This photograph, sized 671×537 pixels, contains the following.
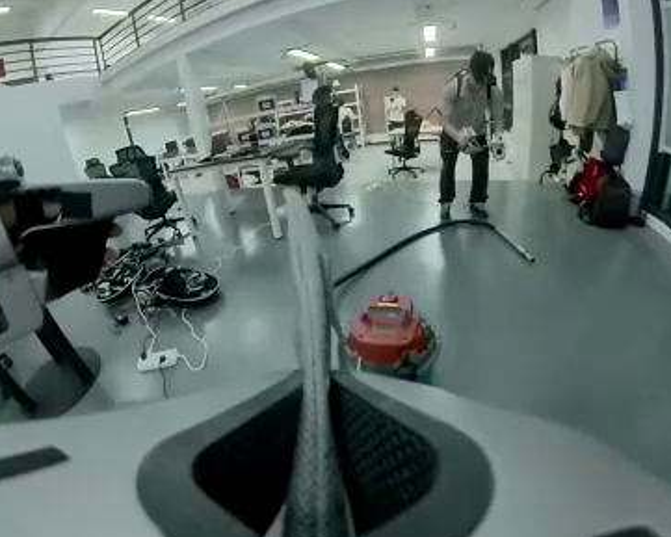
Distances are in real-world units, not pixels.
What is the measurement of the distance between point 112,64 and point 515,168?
737.8cm

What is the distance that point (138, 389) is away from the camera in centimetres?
115.1

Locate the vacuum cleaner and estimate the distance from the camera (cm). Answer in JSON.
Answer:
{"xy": [389, 331], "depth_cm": 77.7}

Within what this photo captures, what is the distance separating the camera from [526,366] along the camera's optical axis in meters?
1.04

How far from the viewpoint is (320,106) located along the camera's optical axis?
194.1 centimetres

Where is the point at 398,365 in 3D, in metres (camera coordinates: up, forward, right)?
(-0.259, 0.733, 0.168)

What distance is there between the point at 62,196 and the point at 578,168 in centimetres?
346.8

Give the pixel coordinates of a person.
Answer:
(469, 134)

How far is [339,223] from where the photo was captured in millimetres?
2478

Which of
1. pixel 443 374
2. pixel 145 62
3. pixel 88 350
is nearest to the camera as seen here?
pixel 443 374

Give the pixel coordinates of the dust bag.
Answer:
(307, 320)

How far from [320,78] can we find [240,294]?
309.7 cm

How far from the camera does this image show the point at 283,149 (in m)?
2.17

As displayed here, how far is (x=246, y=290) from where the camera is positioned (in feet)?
5.92

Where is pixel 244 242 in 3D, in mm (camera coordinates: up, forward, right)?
(230, 2476, -836)

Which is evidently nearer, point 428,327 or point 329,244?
point 428,327

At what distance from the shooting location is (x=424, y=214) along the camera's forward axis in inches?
98.19

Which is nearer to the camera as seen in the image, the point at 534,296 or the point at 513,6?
the point at 534,296

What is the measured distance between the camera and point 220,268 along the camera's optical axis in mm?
2104

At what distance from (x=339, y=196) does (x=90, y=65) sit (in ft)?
19.50
